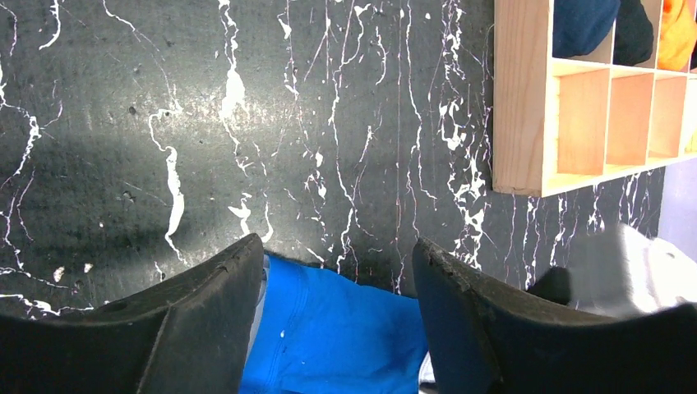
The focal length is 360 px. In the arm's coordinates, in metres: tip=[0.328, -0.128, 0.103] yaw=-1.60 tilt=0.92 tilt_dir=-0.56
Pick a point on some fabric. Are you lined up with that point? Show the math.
Fabric: pixel (339, 344)
Spot straight below the gripper: (260, 214)
Gap right in the picture ≈ 0.055 m
Gap up in the picture ≈ -0.100 m
Picture right, in the arm's axes = (cos(yaw), sin(yaw)) = (cos(-1.60), sin(-1.60)) = (-0.029, -1.000)
Picture up, in the arm's axes = (-sin(yaw), cos(yaw)) = (1.000, -0.029)
Move = gap right · picture right + gap up · picture up = 0.055 · (-0.029, -1.000) + (-0.100) · (1.000, -0.029) = (-0.102, -0.052) m
Goal = tip + move = (0.328, -0.128) + (-0.102, -0.052) = (0.226, -0.180) m
Length of the move = √((-0.102)² + (-0.052)²) = 0.114 m
Lined up (within 0.02 m)? 0.114 ≥ 0.02, so no
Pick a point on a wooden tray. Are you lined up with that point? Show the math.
Wooden tray: pixel (596, 118)
Spot straight below the gripper: (260, 214)
Gap right in the picture ≈ 0.341 m
Gap up in the picture ≈ 0.075 m
Picture right, in the arm's axes = (cos(yaw), sin(yaw)) = (cos(-1.60), sin(-1.60)) = (-0.029, -1.000)
Picture up, in the arm's axes = (-sin(yaw), cos(yaw)) = (1.000, -0.029)
Move = gap right · picture right + gap up · picture up = 0.341 · (-0.029, -1.000) + 0.075 · (1.000, -0.029) = (0.065, -0.343) m
Goal = tip + move = (0.328, -0.128) + (0.065, -0.343) = (0.393, -0.471) m
Length of the move = √(0.065² + (-0.343)²) = 0.349 m
Lined up (within 0.02 m)? 0.349 ≥ 0.02, so no
